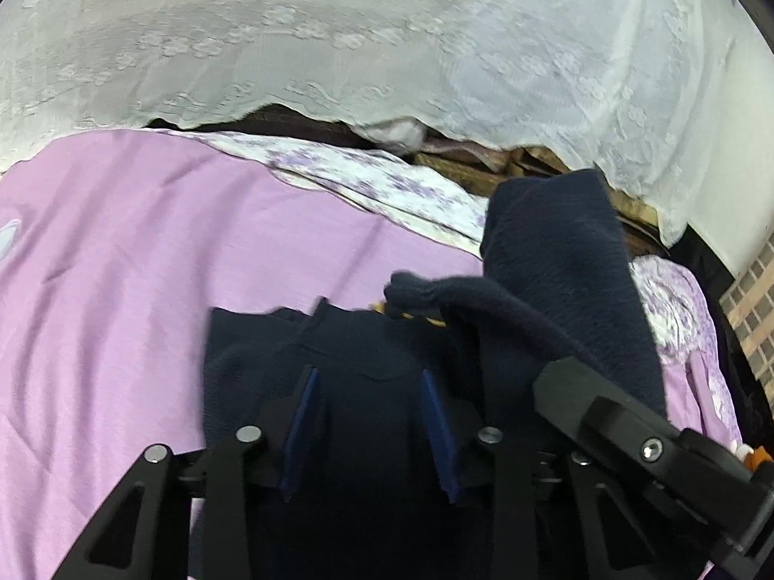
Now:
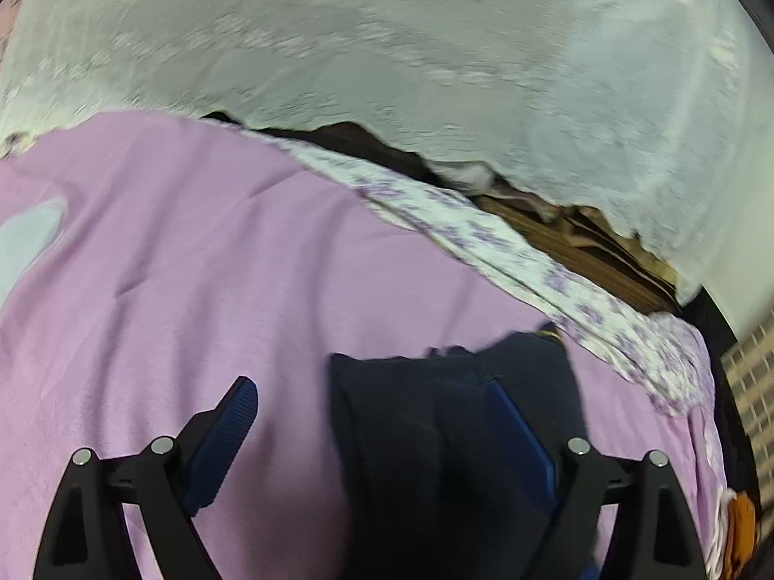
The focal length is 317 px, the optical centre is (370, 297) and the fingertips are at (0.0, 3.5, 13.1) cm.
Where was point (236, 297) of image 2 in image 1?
[140, 272]
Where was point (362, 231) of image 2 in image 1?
[267, 198]
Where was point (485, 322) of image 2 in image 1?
[392, 267]
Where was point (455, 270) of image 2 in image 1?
[361, 221]
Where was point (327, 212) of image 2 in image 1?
[231, 186]
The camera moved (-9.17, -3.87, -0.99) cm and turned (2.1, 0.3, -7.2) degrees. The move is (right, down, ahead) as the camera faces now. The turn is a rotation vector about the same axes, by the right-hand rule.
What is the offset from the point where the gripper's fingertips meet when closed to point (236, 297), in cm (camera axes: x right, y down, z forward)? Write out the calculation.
Match in image 1: (140, 272)
Lens distortion: too large to triangulate
Estimated depth ≈ 22.2 cm
Right of the camera ≈ -10.0 cm
Down from the camera ≈ 0.0 cm
From the fingertips = (right, down, depth) − fingertips = (-10.0, 0.0, 22.2) − (0.0, 3.5, 13.1) = (-10.0, -3.5, 9.1) cm
Is that point where the fingertips would close? no
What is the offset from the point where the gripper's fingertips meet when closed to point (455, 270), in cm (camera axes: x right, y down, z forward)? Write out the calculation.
Match in image 1: (361, 221)
Lens distortion: small
With the camera's turn undone = (361, 221) rotated by (-2.1, -0.3, 7.2) degrees = (368, 233)
Disparity in x = 368 − 455 = -87 px
Pixels from centre = 368 − 370 = -2 px
Depth = (focal length × move right − pixels from centre × move ahead) ÷ disparity = (317 × (-9.17) − (-2) × (-0.99)) ÷ (-87) = (-2906.89 − 1.98) ÷ (-87) = -2908.87 ÷ (-87) = 33.4 cm
Right of the camera ≈ 9.2 cm
Down from the camera ≈ -2.8 cm
From the fingertips = (right, down, depth) − fingertips = (9.2, -2.8, 33.4) − (0.0, 3.5, 13.1) = (9.2, -6.3, 20.3) cm
Is that point where the fingertips would close? no
